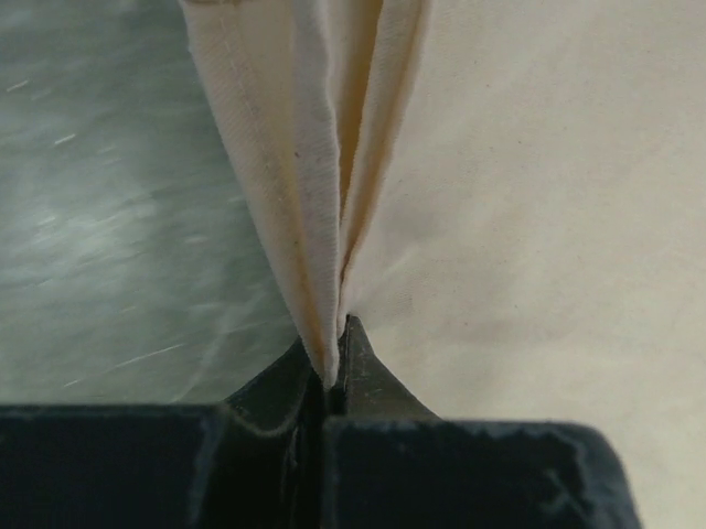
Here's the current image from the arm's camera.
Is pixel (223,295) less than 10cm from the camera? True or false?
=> false
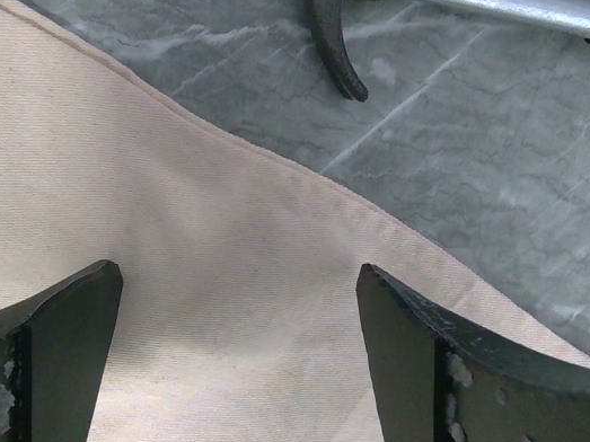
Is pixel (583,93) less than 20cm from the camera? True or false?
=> true
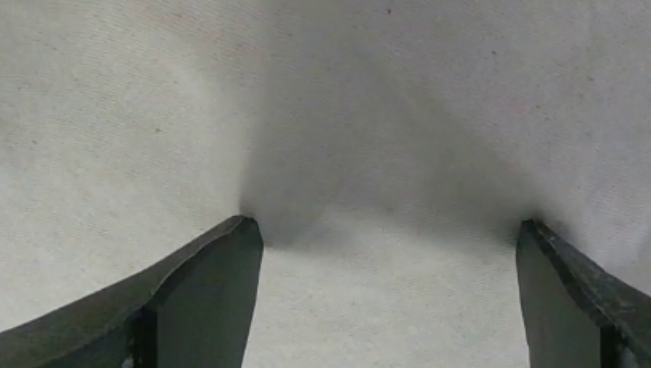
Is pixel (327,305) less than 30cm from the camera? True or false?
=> true
